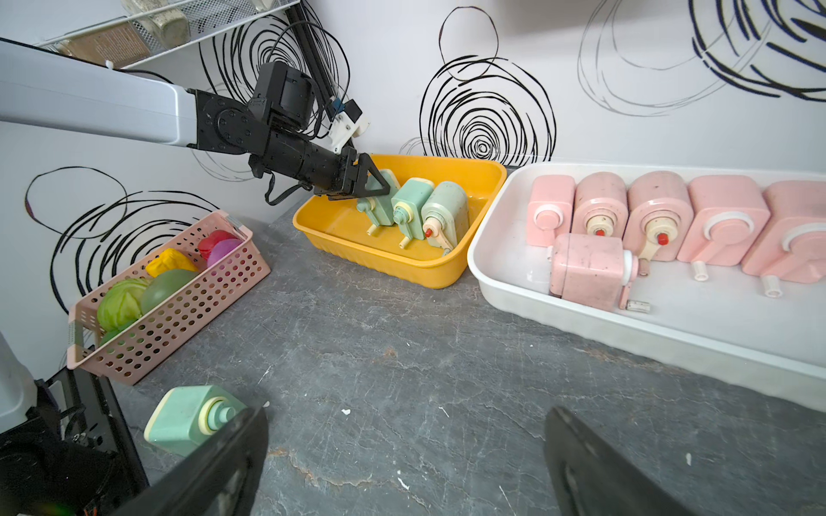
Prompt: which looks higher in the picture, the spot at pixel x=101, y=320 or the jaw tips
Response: the spot at pixel x=101, y=320

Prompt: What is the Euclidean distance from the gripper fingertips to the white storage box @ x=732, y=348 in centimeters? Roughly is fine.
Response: 28

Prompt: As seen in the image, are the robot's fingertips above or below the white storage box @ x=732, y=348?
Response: below

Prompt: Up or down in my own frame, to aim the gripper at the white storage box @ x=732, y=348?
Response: down

